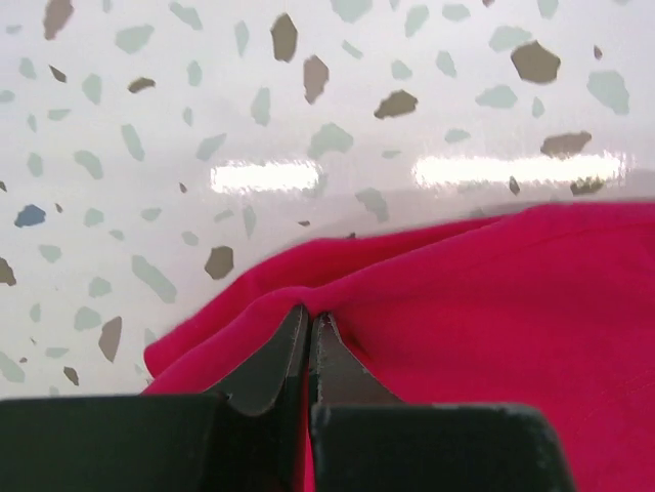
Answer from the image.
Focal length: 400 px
Verify: TCP axis passes within 40 mm of the red cloth located at (491, 297).
a. No
b. Yes
Answer: a
I need the approach-axis distance from the fingertips to the red cloth located at (491, 297).
a. 45 mm
b. 81 mm
c. 25 mm
Answer: c
